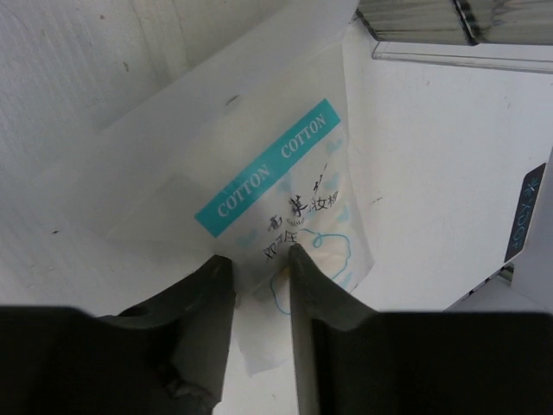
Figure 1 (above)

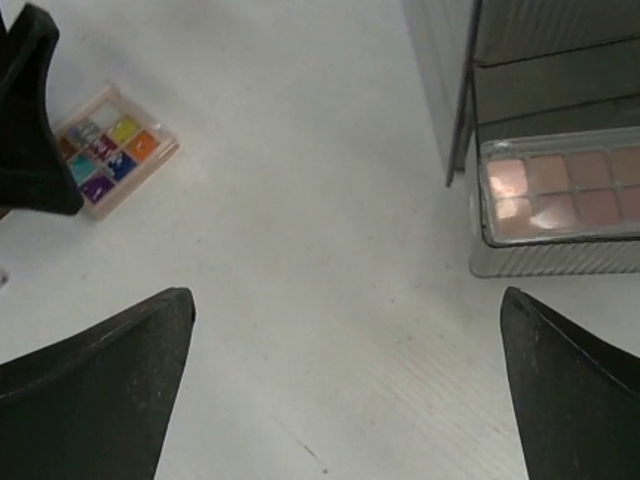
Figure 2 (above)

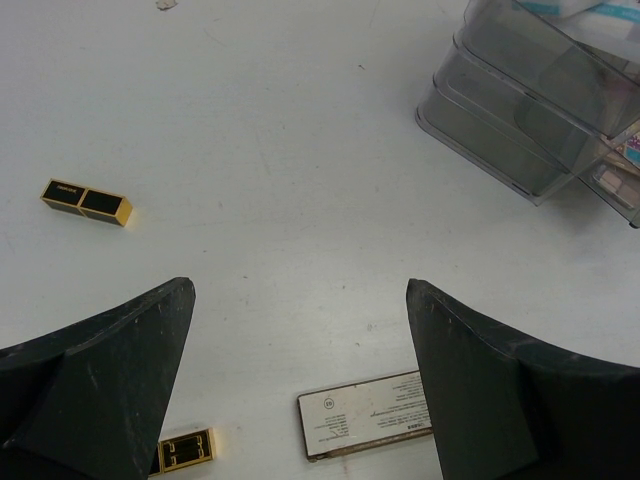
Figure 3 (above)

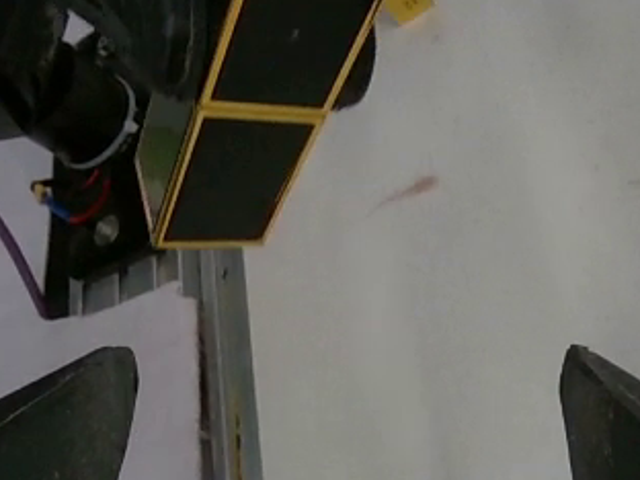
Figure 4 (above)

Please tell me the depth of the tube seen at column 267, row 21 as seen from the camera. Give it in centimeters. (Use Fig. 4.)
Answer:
11.9
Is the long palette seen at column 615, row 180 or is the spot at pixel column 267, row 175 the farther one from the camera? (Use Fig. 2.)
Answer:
spot at pixel column 267, row 175
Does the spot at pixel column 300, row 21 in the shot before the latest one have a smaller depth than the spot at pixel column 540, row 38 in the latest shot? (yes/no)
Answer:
No.
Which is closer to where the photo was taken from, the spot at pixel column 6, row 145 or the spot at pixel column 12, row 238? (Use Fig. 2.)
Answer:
spot at pixel column 6, row 145
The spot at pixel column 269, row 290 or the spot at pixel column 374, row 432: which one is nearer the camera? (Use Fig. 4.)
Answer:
spot at pixel column 374, row 432
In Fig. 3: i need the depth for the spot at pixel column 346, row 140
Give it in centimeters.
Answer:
44.9
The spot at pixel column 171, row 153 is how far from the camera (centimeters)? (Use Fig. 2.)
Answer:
38.5
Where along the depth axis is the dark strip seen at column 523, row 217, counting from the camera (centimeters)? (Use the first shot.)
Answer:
33.7
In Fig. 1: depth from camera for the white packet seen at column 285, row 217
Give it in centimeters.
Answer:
12.9
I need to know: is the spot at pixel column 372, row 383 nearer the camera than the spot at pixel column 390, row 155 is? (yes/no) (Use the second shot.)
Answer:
Yes.
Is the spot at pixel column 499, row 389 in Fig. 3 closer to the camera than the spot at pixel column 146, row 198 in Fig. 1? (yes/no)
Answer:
Yes.
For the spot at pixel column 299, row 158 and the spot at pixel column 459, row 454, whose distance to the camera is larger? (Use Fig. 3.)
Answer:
spot at pixel column 299, row 158
